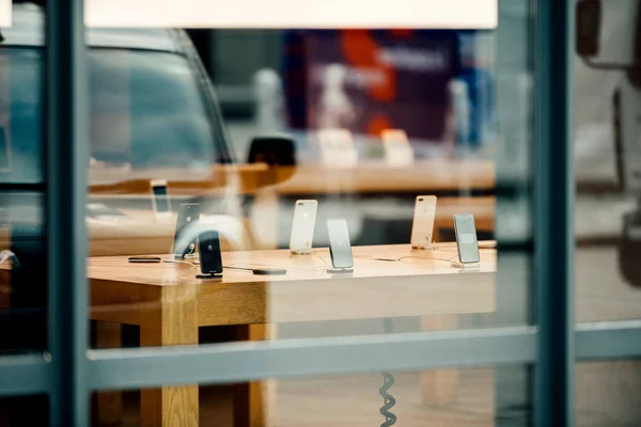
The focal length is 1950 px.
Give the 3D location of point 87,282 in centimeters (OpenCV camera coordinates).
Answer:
(-61, 18, 507)

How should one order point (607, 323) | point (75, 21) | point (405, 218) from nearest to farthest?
point (75, 21) < point (607, 323) < point (405, 218)

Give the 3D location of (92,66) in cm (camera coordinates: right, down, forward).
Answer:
(-63, -40, 535)

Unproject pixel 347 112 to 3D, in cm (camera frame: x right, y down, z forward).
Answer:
(19, -72, 1386)

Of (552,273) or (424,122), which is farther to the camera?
(424,122)

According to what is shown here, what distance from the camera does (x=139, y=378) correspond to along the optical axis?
16.8 ft

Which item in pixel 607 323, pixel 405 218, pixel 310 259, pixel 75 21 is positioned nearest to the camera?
pixel 75 21

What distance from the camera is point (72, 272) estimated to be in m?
4.99

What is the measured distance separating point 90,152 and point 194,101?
235 inches

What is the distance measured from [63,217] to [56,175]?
109 millimetres

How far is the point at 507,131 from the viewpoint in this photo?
19.8ft

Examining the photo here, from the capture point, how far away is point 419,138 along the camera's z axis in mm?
12773

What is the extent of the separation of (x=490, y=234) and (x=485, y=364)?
848 millimetres

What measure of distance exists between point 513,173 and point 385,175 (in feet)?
25.2

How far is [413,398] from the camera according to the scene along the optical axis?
303 inches

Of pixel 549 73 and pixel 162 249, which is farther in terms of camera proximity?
pixel 162 249

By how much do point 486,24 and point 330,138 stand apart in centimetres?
499

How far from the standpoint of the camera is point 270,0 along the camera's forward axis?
12.4 m

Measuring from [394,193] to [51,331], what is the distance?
9.13 m

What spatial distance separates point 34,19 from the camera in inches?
209

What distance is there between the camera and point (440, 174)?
12109 mm

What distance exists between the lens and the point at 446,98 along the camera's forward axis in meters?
11.5
